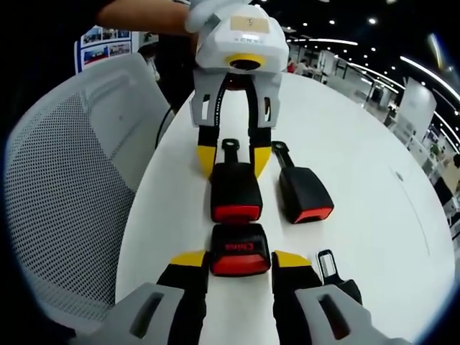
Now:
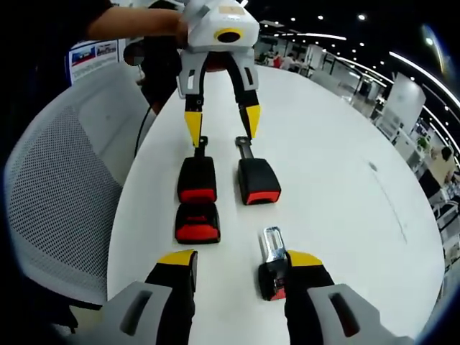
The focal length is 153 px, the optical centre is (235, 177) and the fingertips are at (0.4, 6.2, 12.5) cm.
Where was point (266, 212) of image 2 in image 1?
[315, 231]
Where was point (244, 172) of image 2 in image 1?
[290, 185]
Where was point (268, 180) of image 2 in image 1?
[319, 194]
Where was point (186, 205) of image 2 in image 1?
[223, 225]
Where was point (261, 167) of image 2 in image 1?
[308, 178]
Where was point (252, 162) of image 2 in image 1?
[297, 171]
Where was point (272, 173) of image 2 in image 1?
[321, 186]
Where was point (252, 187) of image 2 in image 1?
[304, 203]
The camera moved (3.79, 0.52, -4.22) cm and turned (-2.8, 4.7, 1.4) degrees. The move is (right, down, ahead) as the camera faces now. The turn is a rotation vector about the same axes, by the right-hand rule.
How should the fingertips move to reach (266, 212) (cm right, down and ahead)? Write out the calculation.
Same point in image 1: (315, 231)
Lens distortion: too large to triangulate
Estimated depth ≈ 20.6 cm
Right of the camera ≈ 4.4 cm
Down from the camera ≈ 4.8 cm
Offset = (right, down, depth) - fingertips = (4.4, 4.8, 20.6) - (0.4, 6.2, 12.5) = (4.0, -1.4, 8.1) cm
Between the fingers? no
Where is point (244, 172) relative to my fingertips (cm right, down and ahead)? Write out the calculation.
Same point in image 1: (290, 185)
Lens distortion: too large to triangulate
Estimated depth ≈ 21.2 cm
Right of the camera = (x - centre x) · depth / focal length = (244 - 235) · 21.2 / 153 = 1.2 cm
Down from the camera = (y - centre y) · depth / focal length = (172 - 177) · 21.2 / 153 = -0.7 cm
Offset = (right, down, depth) - fingertips = (1.2, -0.7, 21.2) - (0.4, 6.2, 12.5) = (0.8, -6.9, 8.7) cm
Between the fingers? no
